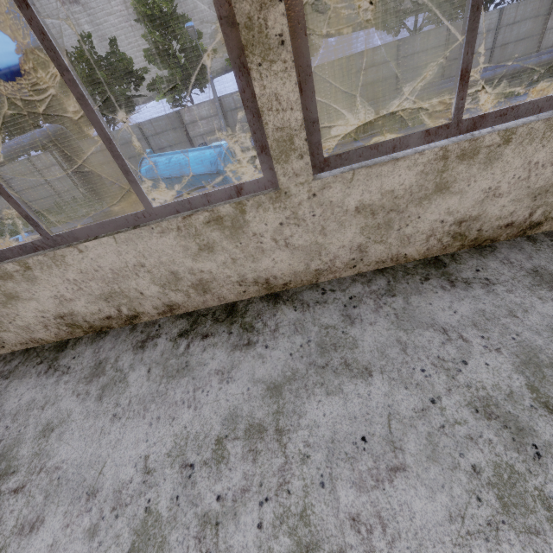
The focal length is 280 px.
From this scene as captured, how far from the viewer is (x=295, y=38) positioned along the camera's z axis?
120 centimetres

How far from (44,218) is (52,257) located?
2380 cm

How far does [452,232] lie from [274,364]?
149 cm

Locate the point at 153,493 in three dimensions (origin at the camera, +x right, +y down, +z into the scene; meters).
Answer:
(-0.60, 1.06, 1.35)

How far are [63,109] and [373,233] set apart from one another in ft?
91.1

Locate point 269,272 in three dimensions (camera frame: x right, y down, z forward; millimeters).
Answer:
(-54, -29, 2027)

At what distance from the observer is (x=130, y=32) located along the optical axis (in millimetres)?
61656

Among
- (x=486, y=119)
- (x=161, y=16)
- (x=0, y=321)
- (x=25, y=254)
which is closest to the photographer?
(x=486, y=119)

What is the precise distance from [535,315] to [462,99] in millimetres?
1217

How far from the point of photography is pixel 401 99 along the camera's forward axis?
16312 millimetres

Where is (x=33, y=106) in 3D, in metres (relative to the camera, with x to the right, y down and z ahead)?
(-16.89, -11.79, 19.20)

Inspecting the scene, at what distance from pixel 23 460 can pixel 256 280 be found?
1.78m

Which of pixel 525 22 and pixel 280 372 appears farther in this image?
pixel 525 22

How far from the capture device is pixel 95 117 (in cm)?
134

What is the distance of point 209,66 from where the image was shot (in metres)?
21.2

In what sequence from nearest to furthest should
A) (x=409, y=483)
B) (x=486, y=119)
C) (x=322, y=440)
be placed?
(x=409, y=483) < (x=322, y=440) < (x=486, y=119)

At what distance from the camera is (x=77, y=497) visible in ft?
4.69

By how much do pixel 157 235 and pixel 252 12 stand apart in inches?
48.3

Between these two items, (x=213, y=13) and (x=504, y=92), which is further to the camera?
(x=213, y=13)

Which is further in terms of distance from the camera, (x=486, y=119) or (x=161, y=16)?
(x=161, y=16)

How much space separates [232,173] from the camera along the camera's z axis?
13172 mm

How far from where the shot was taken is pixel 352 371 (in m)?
1.55

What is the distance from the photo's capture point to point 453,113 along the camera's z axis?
56.7 inches
